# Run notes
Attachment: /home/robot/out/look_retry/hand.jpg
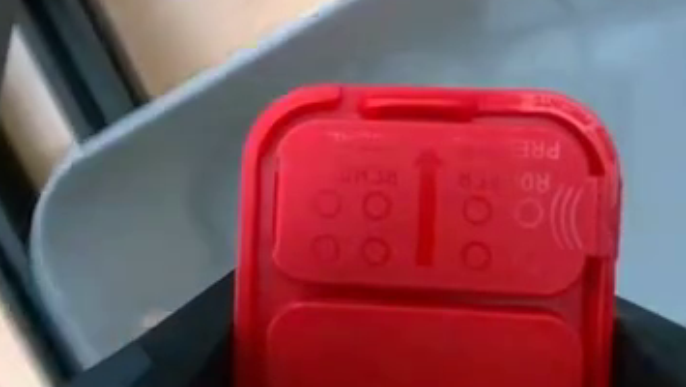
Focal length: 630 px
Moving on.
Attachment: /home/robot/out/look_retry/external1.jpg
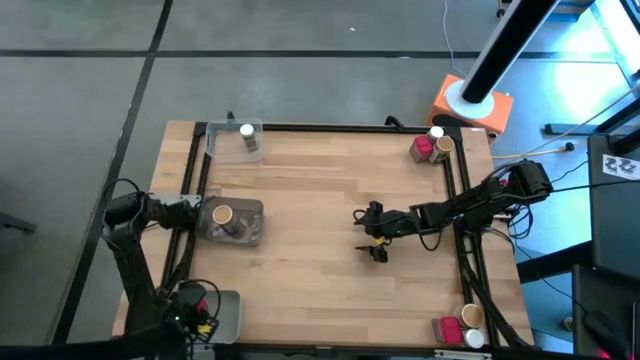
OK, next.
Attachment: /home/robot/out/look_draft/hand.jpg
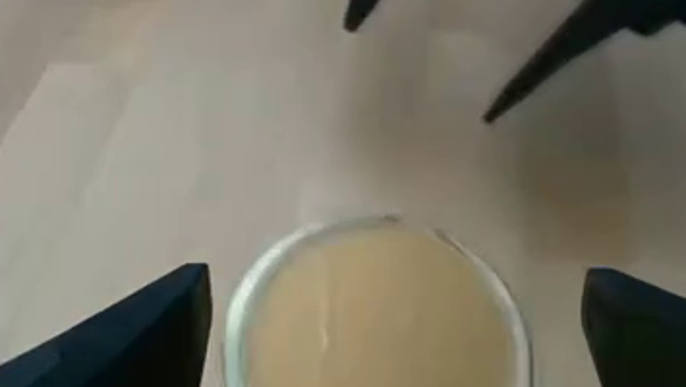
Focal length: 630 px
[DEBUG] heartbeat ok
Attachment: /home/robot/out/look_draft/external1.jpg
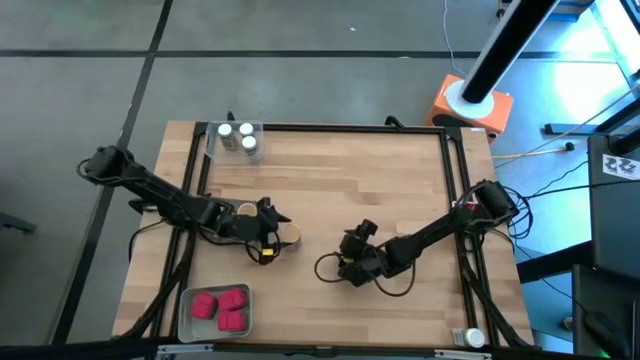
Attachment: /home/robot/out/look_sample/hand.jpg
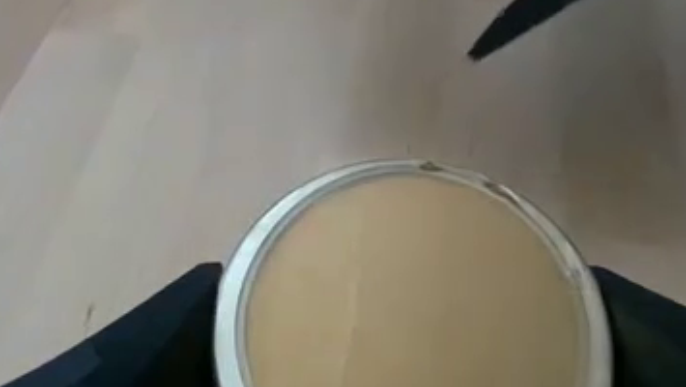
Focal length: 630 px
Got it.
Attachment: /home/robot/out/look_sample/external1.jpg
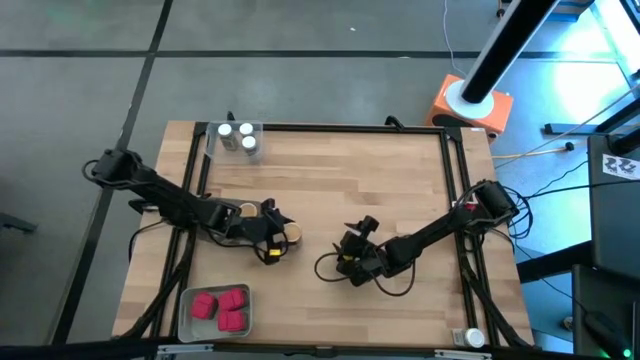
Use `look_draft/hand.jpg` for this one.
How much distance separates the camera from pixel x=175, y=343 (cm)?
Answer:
8.7
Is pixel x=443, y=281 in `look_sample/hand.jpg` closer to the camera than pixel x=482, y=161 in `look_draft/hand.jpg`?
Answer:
Yes.
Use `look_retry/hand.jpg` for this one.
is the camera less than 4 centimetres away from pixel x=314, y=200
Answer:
No.
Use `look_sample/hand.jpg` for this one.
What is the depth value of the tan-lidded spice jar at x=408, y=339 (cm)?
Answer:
9.1
